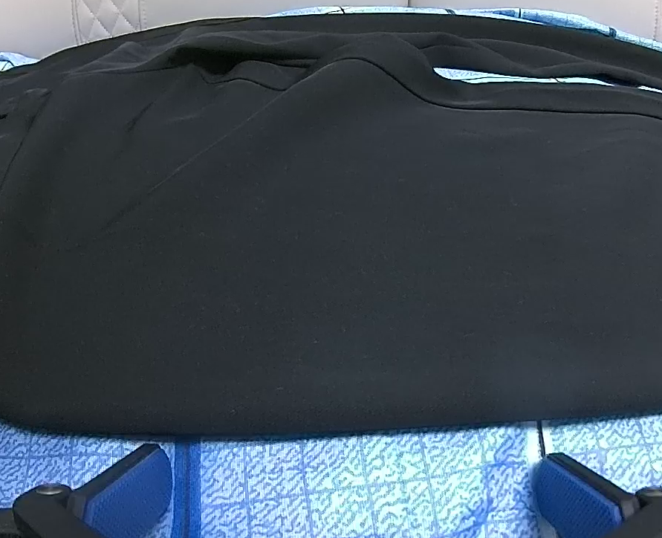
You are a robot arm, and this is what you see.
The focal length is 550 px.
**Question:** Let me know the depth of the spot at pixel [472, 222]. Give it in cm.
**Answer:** 19.7 centimetres.

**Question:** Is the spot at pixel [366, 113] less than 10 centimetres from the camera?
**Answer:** Nope.

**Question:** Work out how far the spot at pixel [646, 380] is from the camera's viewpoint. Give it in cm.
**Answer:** 14.9 centimetres.

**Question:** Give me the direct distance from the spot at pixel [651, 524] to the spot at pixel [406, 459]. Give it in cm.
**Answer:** 8.3 centimetres.

